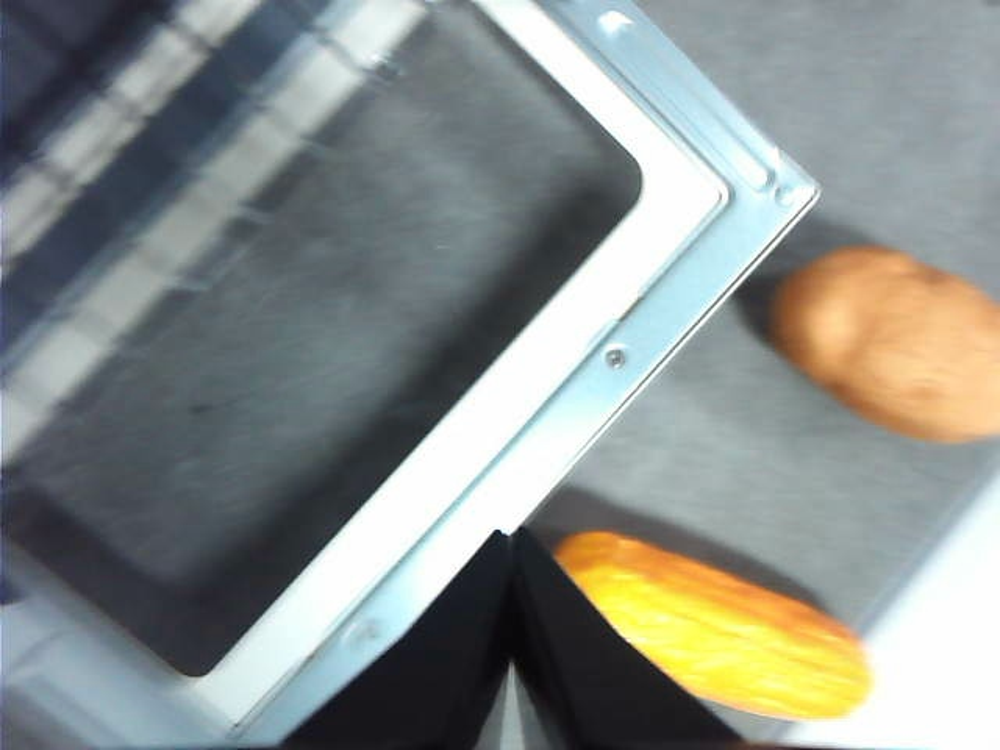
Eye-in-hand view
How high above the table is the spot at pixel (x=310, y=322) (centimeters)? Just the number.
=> 0.0
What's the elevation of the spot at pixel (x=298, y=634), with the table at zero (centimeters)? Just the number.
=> 4.0
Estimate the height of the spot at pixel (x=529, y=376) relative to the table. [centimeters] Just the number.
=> 4.1
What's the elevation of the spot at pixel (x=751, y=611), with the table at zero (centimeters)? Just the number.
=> 3.4
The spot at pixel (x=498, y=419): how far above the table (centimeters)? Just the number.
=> 4.1
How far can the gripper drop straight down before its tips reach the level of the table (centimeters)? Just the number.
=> 14.7
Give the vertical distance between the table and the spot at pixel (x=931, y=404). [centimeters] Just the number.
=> 4.2
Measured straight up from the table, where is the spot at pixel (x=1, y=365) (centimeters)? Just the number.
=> 0.0
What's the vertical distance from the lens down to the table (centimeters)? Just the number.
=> 26.7
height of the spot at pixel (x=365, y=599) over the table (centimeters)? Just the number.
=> 4.0
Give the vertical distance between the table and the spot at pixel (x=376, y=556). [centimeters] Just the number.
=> 4.0
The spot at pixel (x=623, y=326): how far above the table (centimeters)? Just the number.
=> 4.5
